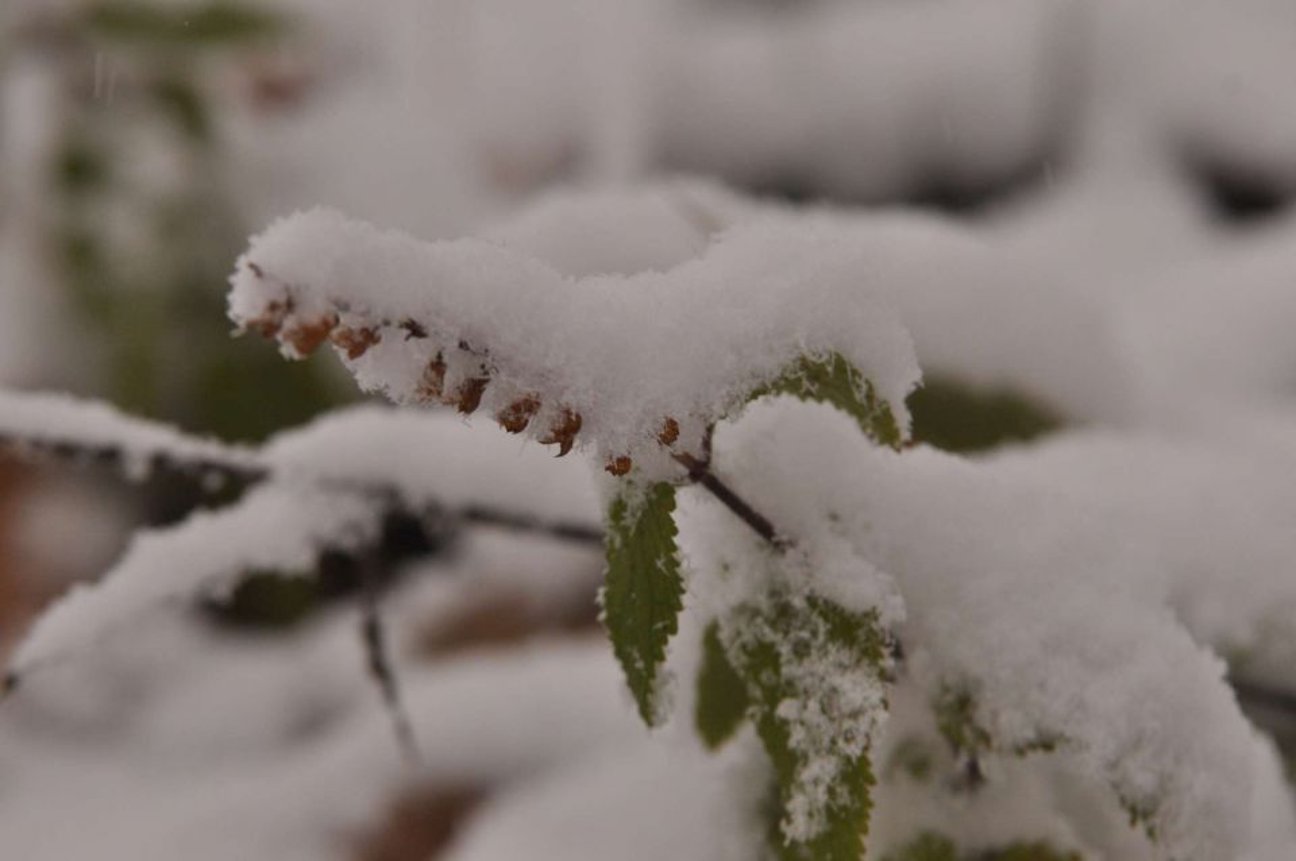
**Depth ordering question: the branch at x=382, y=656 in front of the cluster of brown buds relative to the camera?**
Nope.

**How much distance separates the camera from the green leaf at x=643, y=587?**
12.0 inches.

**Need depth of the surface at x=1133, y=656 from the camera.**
Roughly 13.2 inches.

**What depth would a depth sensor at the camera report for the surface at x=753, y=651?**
I'd estimate 12.8 inches.

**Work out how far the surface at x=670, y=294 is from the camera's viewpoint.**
12.0 inches.

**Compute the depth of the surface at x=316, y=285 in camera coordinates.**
Roughly 10.6 inches.

